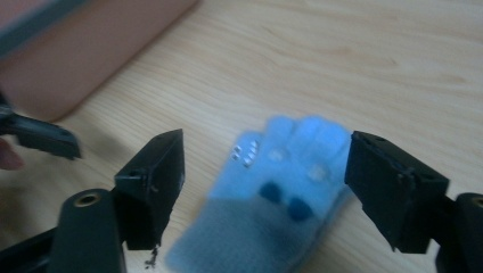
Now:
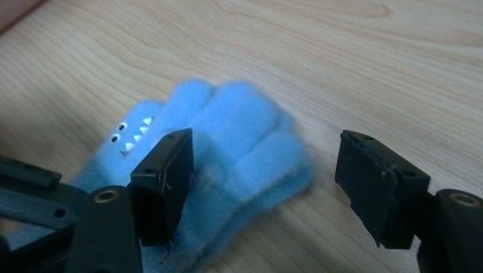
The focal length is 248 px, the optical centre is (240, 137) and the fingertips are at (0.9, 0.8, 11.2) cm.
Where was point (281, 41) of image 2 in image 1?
[328, 86]
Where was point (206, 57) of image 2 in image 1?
[276, 99]
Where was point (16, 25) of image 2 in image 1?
[109, 83]
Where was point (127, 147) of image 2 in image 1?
[246, 162]
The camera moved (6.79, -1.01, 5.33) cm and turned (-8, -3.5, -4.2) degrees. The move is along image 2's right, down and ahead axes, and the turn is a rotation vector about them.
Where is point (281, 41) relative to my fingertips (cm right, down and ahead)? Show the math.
Same point in image 1: (328, 86)
Lens distortion: small
Without the rotation = (328, 86) rotated by (8, 3.5, 4.2) degrees = (354, 55)
Parallax in x = 354 - 281 = 73 px
Pixels from centre = 354 - 240 = 114 px
Depth = (focal length * move right - pixels from centre * move ahead) / parallax = (248 * 6.79 - 114 * 5.33) / 73 = (1683.92 - 607.62) / 73 = 1076.3 / 73 = 14.7 cm
Right of the camera = (x - centre x) * depth / focal length = (281 - 240) * 14.7 / 248 = 2.4 cm
Down from the camera = (y - centre y) * depth / focal length = (41 - 137) * 14.7 / 248 = -5.7 cm
Offset = (right, down, depth) - fingertips = (2.4, -5.7, 14.7) - (0.9, 0.8, 11.2) = (1.5, -6.5, 3.5) cm
Between the fingers? no
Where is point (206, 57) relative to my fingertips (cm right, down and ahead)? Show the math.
Same point in image 1: (276, 99)
Lens distortion: small
Without the rotation = (276, 99) rotated by (8, 3.5, 4.2) degrees = (297, 65)
Parallax in x = 297 - 206 = 91 px
Pixels from centre = 297 - 240 = 57 px
Depth = (focal length * move right - pixels from centre * move ahead) / parallax = (248 * 6.79 - 57 * 5.33) / 91 = (1683.92 - 303.81) / 91 = 1380.11 / 91 = 15.2 cm
Right of the camera = (x - centre x) * depth / focal length = (206 - 240) * 15.2 / 248 = -2.1 cm
Down from the camera = (y - centre y) * depth / focal length = (57 - 137) * 15.2 / 248 = -4.9 cm
Offset = (right, down, depth) - fingertips = (-2.1, -4.9, 15.2) - (0.9, 0.8, 11.2) = (-3.0, -5.7, 4.0) cm
Between the fingers? no
